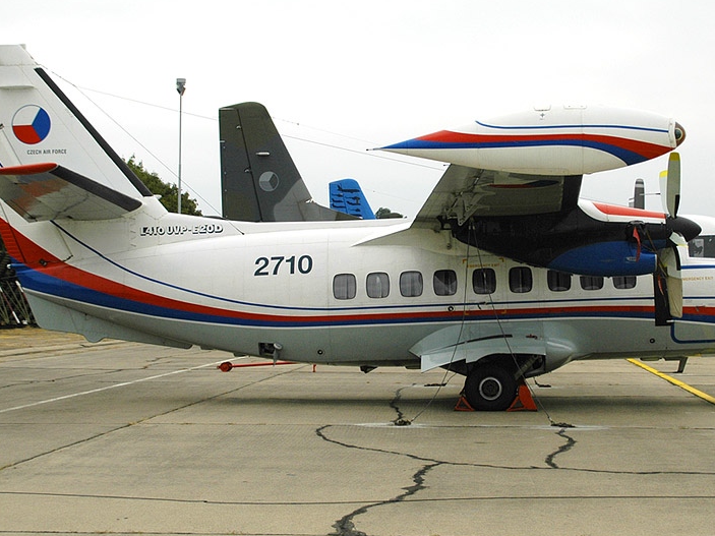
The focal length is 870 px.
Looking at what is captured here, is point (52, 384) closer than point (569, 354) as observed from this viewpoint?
No

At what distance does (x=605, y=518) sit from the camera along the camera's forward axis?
6861mm

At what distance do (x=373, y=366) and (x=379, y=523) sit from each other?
28.0 ft

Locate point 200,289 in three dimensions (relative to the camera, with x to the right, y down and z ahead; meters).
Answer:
(-2.66, 0.36, 15.08)

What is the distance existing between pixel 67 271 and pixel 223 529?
31.9 ft

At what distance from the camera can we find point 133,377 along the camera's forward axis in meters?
20.1

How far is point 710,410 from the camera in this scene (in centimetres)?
1357

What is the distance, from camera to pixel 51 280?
15.4 metres

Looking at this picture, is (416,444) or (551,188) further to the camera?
(551,188)

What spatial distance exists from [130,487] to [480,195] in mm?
6913

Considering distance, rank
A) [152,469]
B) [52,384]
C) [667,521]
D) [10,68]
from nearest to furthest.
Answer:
1. [667,521]
2. [152,469]
3. [10,68]
4. [52,384]

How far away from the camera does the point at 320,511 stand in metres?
7.32

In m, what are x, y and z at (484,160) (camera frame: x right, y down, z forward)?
(1.64, -1.39, 11.17)

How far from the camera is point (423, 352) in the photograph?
14.4m

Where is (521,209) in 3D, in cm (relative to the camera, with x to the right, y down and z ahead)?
(257, -93, 1357)

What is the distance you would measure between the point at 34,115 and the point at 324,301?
5.94 meters

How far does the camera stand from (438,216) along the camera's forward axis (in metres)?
14.2

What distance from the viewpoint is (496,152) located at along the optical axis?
11.1 m

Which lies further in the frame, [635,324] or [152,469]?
[635,324]

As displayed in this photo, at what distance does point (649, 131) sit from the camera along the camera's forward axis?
10.9 metres

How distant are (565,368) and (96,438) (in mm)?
14441

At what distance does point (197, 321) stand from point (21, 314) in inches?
1465

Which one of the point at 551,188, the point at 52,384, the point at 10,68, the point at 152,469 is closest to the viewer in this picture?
the point at 152,469
